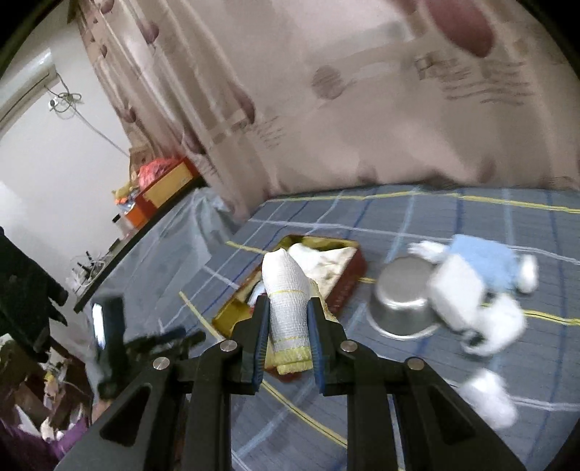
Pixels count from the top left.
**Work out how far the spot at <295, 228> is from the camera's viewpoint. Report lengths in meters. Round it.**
Roughly 0.56 meters from the viewpoint.

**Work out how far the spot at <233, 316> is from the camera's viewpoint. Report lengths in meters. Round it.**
Roughly 0.40 meters from the viewpoint.

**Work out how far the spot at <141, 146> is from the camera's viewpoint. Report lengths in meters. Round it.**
Roughly 1.05 meters from the viewpoint.

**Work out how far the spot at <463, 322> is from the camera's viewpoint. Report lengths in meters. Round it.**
Roughly 0.18 meters from the viewpoint.

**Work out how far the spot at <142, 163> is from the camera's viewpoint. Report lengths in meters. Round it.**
Roughly 1.06 meters from the viewpoint.

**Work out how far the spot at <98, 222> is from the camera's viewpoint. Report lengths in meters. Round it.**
Roughly 0.99 meters from the viewpoint.

